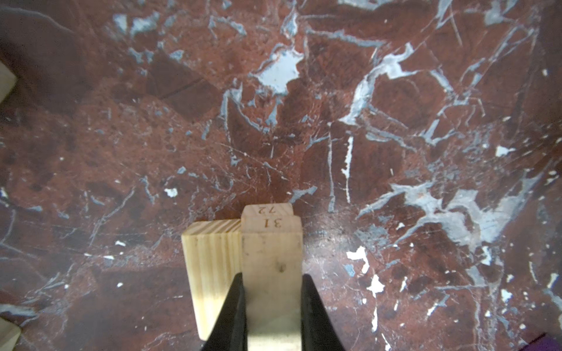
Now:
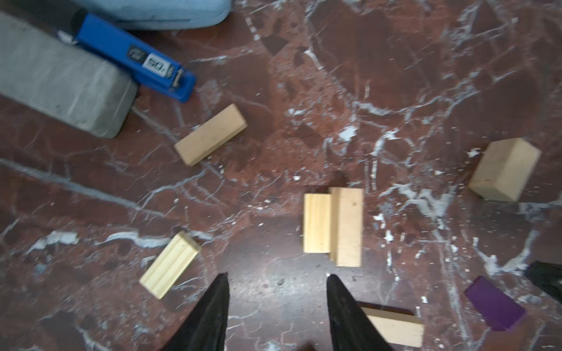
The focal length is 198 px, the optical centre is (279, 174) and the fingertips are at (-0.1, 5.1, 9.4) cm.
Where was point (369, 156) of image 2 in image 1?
[337, 127]
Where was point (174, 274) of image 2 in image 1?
out of view
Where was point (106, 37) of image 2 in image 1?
out of view
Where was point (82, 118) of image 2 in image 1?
out of view
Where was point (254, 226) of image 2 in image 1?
[107, 289]
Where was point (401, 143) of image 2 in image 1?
[421, 86]
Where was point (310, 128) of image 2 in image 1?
[183, 68]
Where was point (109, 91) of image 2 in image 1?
out of view
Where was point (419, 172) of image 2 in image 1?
[455, 155]
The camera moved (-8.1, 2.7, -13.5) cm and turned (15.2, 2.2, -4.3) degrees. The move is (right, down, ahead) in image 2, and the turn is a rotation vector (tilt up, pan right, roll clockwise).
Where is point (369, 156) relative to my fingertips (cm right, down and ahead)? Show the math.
In image 1: (337, 127)
Lens distortion: small
Corrected for the turn = (337, 127) rotated by (-15.2, -2.2, 4.3) degrees = (329, 185)
Shift in x = 329 - 369 = -40 px
Pixels from centre = 329 - 279 = 50 px
Depth = (focal length * move right - pixels from centre * move ahead) / shift = (198 * (-8.1) - 50 * (-13.5)) / (-40) = (-1603.8 - (-675)) / (-40) = -928.8 / (-40) = 23.2 cm
Right of the camera = (x - centre x) * depth / focal length = (369 - 279) * 23.2 / 198 = 10.5 cm
Down from the camera = (y - centre y) * depth / focal length = (156 - 174) * 23.2 / 198 = -2.1 cm
Offset = (right, down, depth) - fingertips = (10.5, -2.1, 23.2) - (-0.1, 5.1, 9.4) = (10.6, -7.2, 13.8) cm
Would closing now pinch that exact spot? no
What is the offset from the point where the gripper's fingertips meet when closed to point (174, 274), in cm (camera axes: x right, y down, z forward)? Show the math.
In image 1: out of view, so can't triangulate
Depth by eye ≈ 20.8 cm
Right of the camera ≈ -11.1 cm
Down from the camera ≈ 9.9 cm
Offset = (right, down, depth) - fingertips = (-11.1, 9.9, 20.8) - (-0.1, 5.1, 9.4) = (-11.0, 4.8, 11.4) cm
Would closing now pinch that exact spot? no
